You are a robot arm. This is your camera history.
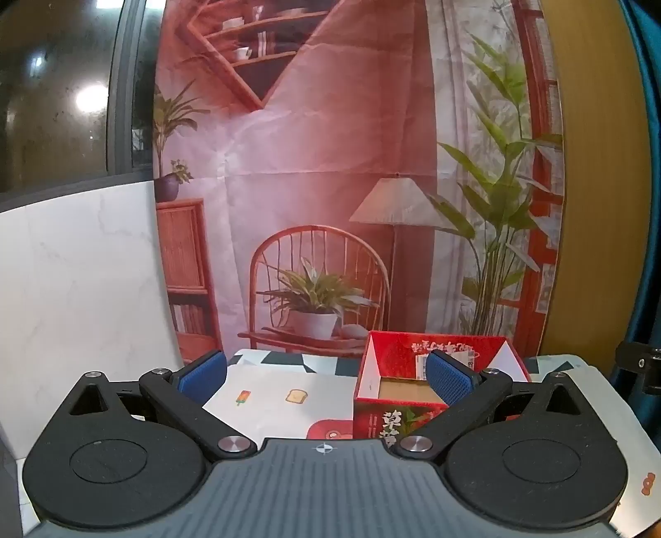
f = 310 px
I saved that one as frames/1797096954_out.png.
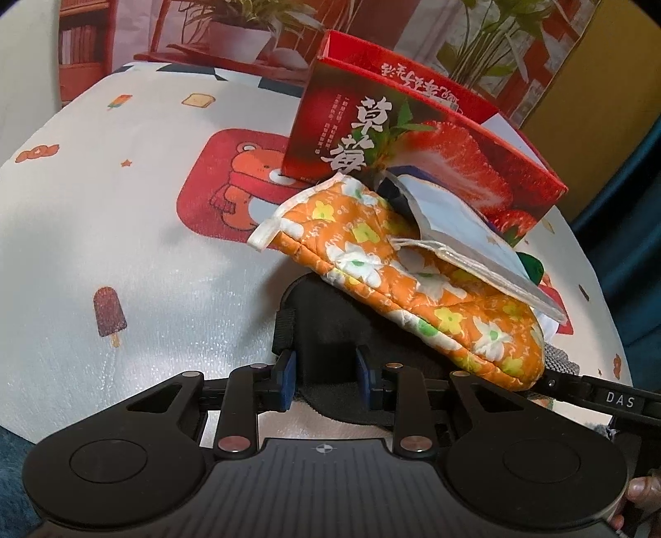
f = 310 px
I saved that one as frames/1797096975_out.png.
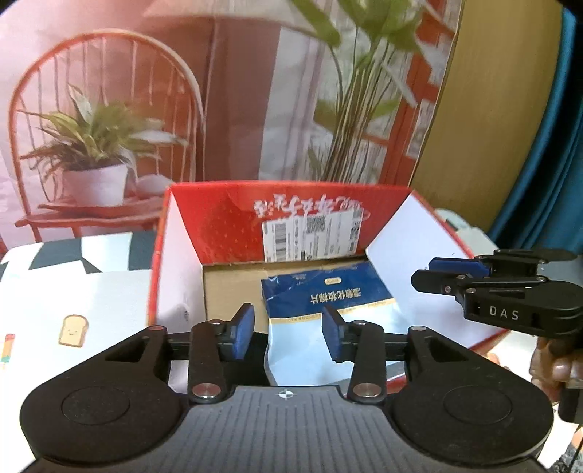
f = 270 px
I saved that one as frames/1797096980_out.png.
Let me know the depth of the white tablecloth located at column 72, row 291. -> ~0.266 m
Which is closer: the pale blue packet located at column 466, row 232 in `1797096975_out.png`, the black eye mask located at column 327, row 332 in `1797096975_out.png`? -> the black eye mask
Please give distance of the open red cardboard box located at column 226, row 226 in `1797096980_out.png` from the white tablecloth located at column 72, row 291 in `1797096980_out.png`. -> ~0.231 m
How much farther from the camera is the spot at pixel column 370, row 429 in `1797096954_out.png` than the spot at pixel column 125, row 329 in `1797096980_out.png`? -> 0.180 m
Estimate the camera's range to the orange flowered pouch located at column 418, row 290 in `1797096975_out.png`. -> ~0.154 m
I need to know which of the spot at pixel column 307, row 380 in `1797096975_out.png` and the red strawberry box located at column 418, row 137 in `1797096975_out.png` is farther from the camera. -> the red strawberry box located at column 418, row 137 in `1797096975_out.png`
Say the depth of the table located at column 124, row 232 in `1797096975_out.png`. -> ~0.196 m
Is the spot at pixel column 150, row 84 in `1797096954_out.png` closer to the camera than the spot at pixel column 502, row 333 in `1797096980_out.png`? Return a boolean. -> false
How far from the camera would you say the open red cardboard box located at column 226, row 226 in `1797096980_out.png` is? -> ~0.295 m
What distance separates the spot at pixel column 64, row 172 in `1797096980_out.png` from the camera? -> ~0.361 m
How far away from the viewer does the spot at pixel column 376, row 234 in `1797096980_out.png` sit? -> ~0.363 m
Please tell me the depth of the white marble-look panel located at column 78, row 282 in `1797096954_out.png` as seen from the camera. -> ~0.855 m
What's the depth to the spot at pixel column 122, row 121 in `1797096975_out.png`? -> ~0.268 m
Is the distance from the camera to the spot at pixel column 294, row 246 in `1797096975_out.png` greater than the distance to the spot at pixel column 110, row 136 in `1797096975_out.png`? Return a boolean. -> false
